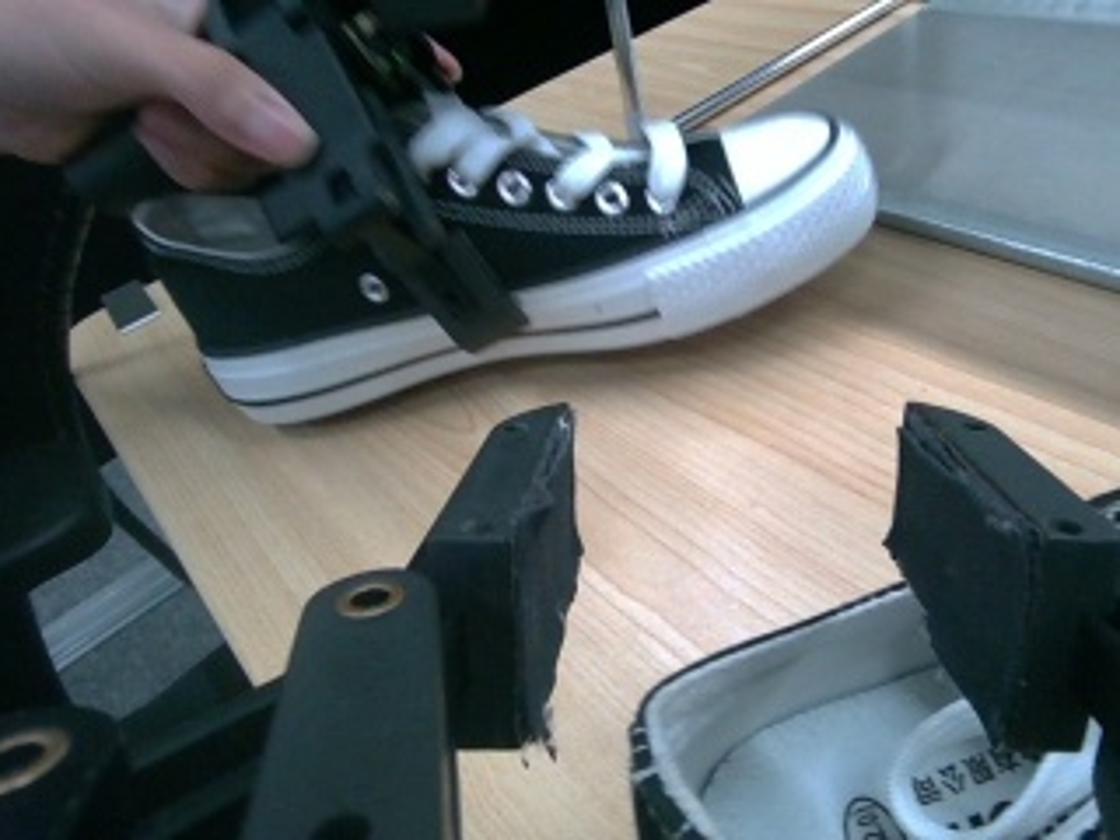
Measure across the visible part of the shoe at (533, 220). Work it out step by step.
True span ≈ 24.3 cm
Edges: (174, 300), (861, 149)
Span in the image = √((861 - 174)² + (300 - 149)²) = 703 px
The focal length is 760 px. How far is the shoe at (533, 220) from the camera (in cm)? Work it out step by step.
Depth = focal length · true span / span in the image = 760 · 24.3 / 703 = 26.3 cm
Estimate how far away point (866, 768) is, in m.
0.15
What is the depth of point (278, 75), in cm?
21.1
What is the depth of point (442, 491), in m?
0.26
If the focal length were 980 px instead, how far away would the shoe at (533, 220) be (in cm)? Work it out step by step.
Depth = focal length · true span / span in the image = 980 · 24.3 / 703 = 33.9 cm
